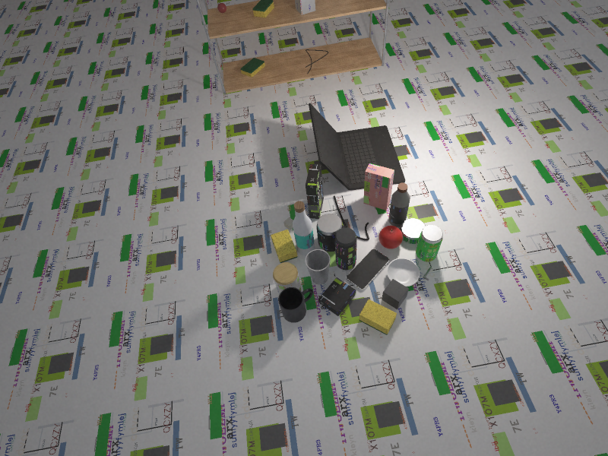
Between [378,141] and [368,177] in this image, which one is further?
[378,141]

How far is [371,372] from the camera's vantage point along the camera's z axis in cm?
108.7

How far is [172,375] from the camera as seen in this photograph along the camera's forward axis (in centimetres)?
113.1

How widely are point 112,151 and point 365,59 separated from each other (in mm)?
1224

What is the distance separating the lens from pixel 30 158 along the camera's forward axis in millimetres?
1728

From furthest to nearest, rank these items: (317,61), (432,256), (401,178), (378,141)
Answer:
(317,61), (378,141), (401,178), (432,256)

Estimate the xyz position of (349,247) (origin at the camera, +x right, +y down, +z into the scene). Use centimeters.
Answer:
(13.2, 5.6, 116.4)

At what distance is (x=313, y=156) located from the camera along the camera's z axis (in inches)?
62.22

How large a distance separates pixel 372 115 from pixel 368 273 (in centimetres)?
75.6

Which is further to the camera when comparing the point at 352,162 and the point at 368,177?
the point at 352,162

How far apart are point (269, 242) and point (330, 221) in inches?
9.35

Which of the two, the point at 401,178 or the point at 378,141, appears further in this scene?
the point at 378,141

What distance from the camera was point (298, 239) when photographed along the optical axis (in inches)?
49.10

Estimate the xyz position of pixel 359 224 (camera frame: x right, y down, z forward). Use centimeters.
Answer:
(18.9, -1.2, 137.2)

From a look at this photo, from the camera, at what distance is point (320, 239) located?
4.205ft

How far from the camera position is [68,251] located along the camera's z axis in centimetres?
141.8

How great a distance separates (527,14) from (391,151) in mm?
1214

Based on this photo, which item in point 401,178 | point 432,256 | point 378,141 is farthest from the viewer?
point 378,141

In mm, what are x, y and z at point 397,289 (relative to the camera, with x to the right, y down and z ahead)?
(273, 178, 1163)

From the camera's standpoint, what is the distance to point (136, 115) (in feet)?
6.021

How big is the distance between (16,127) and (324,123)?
1460mm

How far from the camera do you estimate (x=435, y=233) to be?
3.882ft

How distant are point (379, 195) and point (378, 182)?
66 mm
